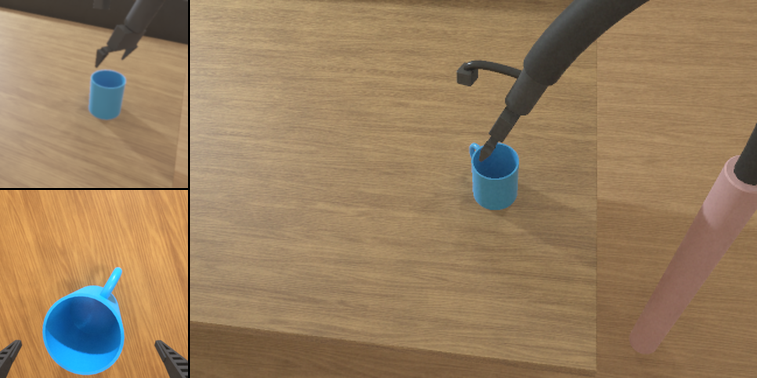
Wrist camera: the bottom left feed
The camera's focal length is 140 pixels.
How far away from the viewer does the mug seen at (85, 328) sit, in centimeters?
23.5 cm
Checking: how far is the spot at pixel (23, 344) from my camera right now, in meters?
0.256 m
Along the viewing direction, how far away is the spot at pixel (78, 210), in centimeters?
22.7 cm
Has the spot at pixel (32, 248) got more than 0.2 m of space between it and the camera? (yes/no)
Yes
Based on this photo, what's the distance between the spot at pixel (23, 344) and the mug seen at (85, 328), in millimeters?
121 mm
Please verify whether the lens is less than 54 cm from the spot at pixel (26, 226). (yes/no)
Yes
